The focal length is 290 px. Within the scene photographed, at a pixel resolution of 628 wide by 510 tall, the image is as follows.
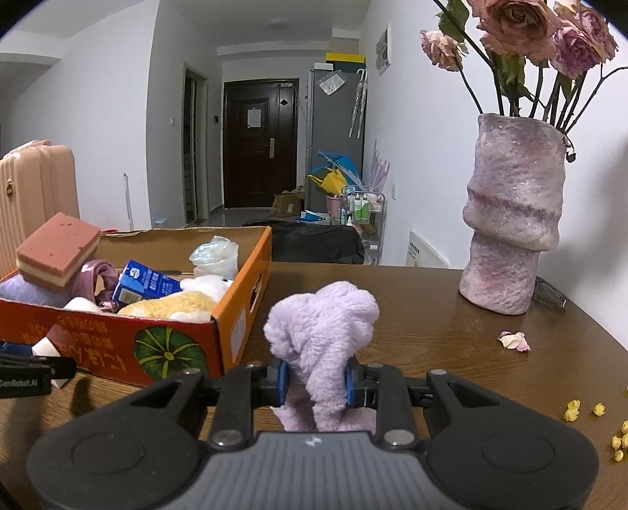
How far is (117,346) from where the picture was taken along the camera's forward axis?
0.174 m

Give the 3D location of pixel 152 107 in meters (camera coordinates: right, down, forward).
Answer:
(-1.513, -1.635, 2.037)

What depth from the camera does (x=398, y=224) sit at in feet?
5.054

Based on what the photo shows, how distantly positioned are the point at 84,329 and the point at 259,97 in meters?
4.659

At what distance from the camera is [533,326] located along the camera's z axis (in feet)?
0.949

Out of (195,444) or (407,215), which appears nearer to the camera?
(195,444)

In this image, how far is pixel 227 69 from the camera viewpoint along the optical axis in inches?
137.09

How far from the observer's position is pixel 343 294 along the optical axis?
0.124 m

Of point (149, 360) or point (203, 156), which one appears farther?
point (203, 156)

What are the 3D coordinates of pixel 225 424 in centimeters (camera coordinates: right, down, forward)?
(-2.1, 3.3, 6.2)

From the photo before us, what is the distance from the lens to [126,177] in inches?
86.76

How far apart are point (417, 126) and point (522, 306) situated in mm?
1154

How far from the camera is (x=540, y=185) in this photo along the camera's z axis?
0.768ft

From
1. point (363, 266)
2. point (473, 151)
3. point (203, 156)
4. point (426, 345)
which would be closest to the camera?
point (426, 345)

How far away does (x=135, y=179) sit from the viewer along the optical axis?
222.0 cm

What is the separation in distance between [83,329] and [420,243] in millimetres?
1188

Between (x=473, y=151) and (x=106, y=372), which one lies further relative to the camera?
(x=473, y=151)

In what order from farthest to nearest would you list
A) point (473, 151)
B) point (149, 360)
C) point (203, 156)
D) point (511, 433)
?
point (203, 156)
point (473, 151)
point (149, 360)
point (511, 433)

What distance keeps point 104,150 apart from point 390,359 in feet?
10.062

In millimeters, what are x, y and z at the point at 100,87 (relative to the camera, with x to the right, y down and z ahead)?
(-2078, -1898, 1747)

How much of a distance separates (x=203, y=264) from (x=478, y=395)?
31.8 cm

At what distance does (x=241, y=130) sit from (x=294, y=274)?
4.428 meters

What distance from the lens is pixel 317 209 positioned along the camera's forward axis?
2858 mm
